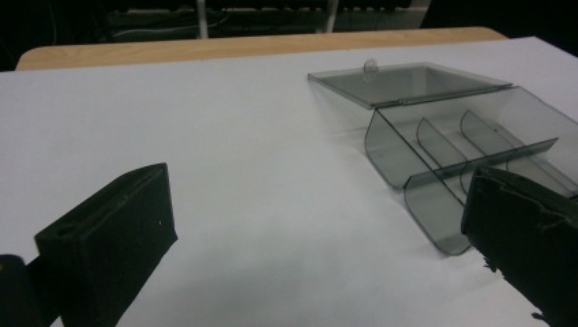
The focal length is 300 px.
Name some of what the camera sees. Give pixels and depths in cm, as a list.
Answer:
- box (470, 146): 29.4 cm

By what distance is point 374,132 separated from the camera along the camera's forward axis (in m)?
0.250

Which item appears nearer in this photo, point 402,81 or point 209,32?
point 402,81

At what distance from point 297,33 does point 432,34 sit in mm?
1503

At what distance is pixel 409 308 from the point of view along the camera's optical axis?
0.178 meters

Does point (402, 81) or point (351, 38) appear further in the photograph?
point (351, 38)

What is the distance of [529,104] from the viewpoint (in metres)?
0.296

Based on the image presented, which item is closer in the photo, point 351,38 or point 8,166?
point 8,166

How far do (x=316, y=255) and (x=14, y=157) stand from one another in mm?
237

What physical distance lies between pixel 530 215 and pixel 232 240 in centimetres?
16.4

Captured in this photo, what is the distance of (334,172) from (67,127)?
0.756 feet

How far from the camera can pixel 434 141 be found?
26.8 cm

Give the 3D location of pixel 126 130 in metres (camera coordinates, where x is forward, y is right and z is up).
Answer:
(0.256, -0.142, 0.029)

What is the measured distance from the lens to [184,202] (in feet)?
0.696

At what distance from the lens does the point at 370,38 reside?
0.503 meters

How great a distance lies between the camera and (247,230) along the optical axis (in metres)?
0.202

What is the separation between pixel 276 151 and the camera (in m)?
0.259

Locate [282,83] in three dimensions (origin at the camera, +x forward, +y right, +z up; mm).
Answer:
(336, -7, 91)
